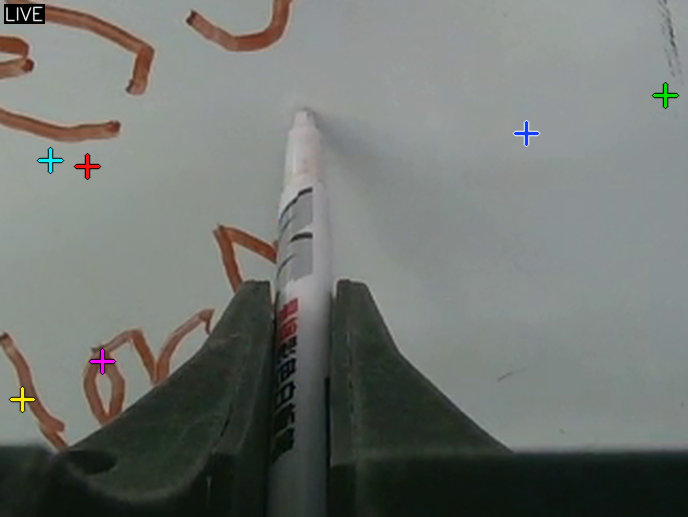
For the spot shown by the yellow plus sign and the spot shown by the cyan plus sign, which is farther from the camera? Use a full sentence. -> Between the spot shown by the yellow plus sign and the spot shown by the cyan plus sign, the more distant from the lens is the spot shown by the yellow plus sign.
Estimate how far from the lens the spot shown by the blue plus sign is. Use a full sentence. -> From the viewpoint of this photo, the spot shown by the blue plus sign is 8 inches away.
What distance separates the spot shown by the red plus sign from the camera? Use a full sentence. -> Along the camera's viewing axis, the spot shown by the red plus sign is 7 inches out.
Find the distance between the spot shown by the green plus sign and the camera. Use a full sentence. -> The spot shown by the green plus sign has a depth from the camera of 8 inches.
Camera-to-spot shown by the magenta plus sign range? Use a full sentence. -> The distance from the camera to the spot shown by the magenta plus sign is 8 inches.
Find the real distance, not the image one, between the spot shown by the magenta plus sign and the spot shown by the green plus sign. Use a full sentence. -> In the real scene, the spot shown by the magenta plus sign and the spot shown by the green plus sign are separated by 6 inches, point to point.
